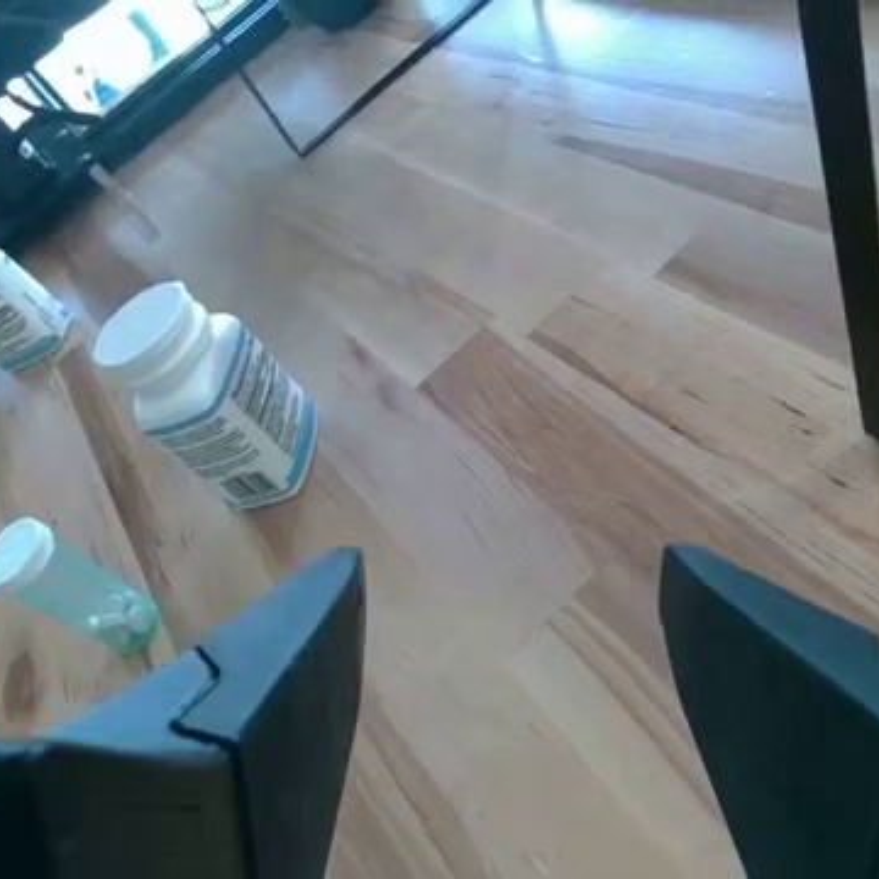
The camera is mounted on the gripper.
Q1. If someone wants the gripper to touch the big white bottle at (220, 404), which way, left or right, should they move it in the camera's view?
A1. Left.

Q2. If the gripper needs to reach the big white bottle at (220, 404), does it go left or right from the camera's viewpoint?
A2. Left.

